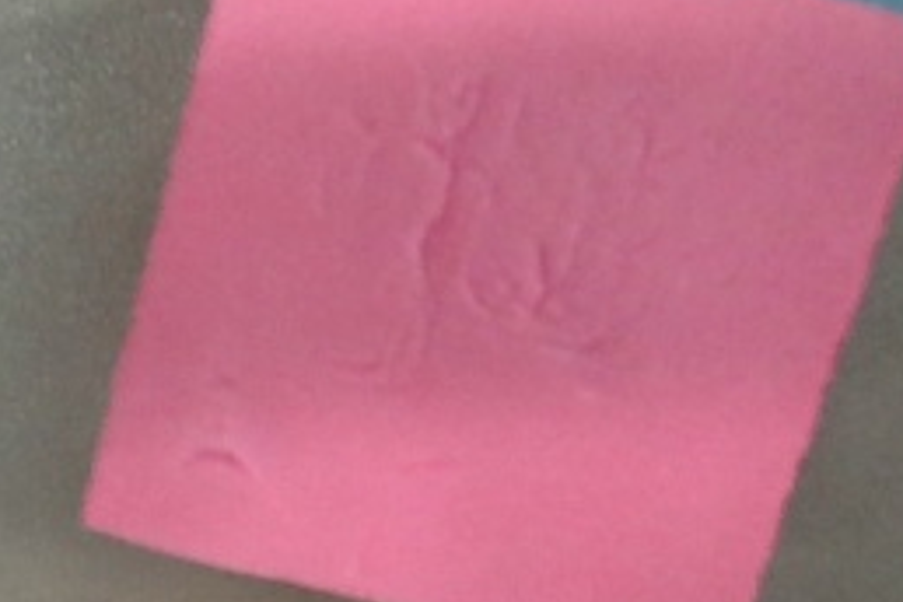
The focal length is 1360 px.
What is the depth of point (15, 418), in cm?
17.6
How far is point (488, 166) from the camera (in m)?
0.112
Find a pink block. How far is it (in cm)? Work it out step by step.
Location: (530, 190)
Edges: (174, 180), (830, 370)
Span in the image = √((830 − 174)² + (370 − 180)²) = 683 px
Actual span ≈ 5.8 cm
Depth = focal length × actual span / span in the image = 1360 × 5.8 / 683 = 11.5 cm
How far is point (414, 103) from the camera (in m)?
0.111
